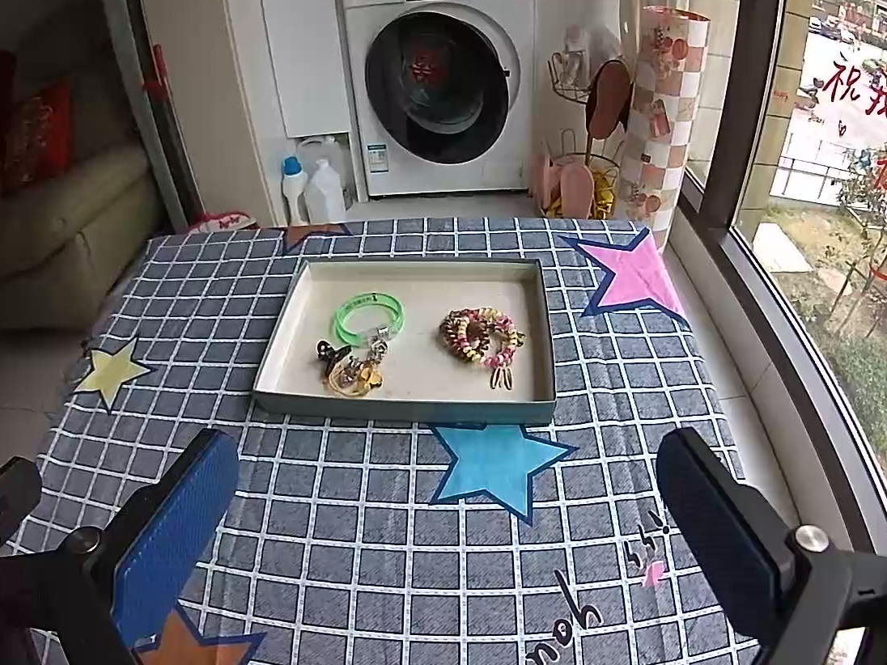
* **more distant: the shallow grey tray near <429, 383> or the blue star near <497, 460>:** the shallow grey tray
* **width (the shallow grey tray near <429, 383>):** 30.5cm
